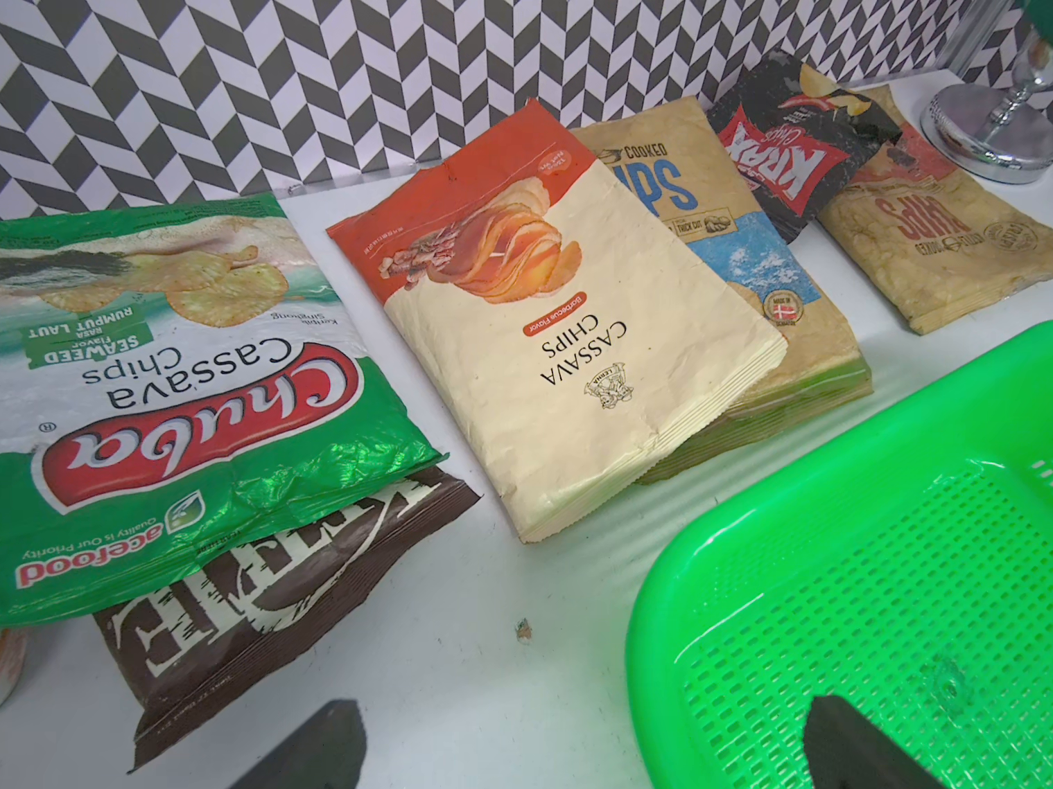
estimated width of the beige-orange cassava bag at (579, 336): 192 millimetres
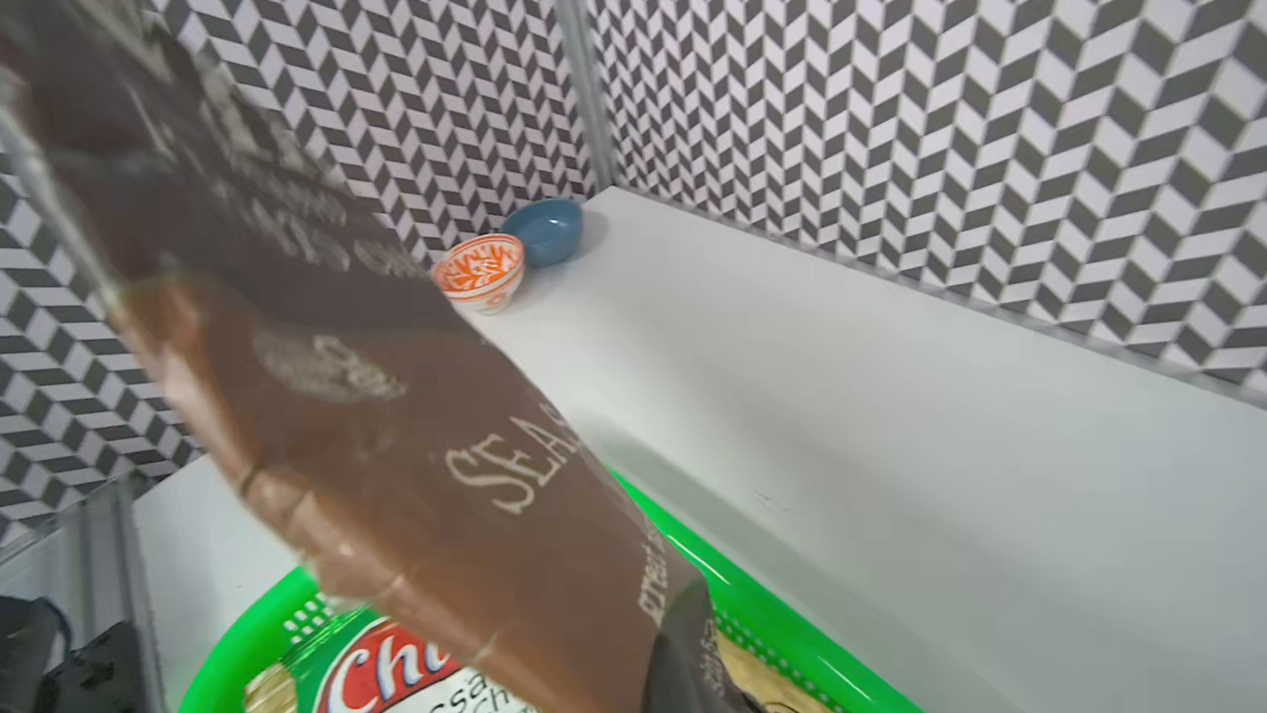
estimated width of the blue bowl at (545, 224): 89 millimetres
